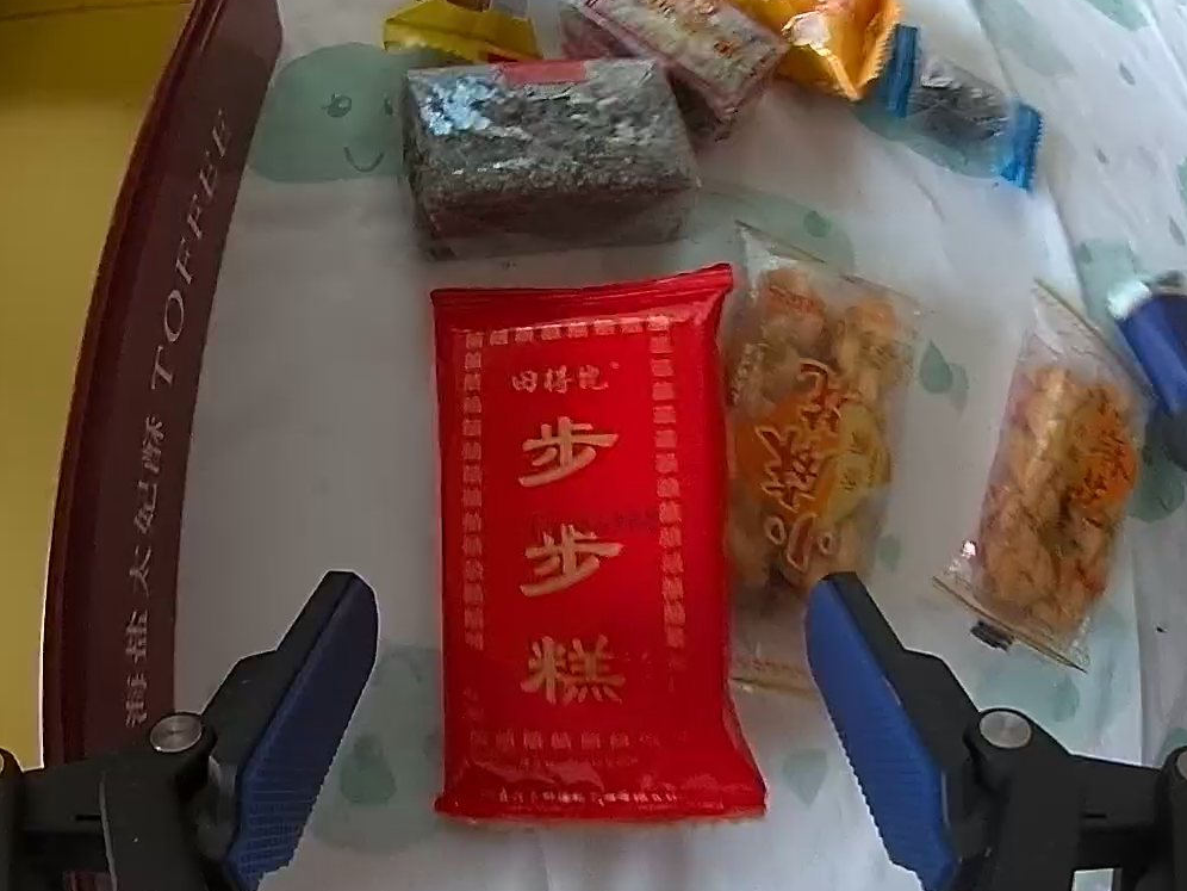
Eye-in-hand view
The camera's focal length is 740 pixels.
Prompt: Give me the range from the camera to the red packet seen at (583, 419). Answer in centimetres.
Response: 13 centimetres

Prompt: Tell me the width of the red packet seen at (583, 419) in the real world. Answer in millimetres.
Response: 50 millimetres

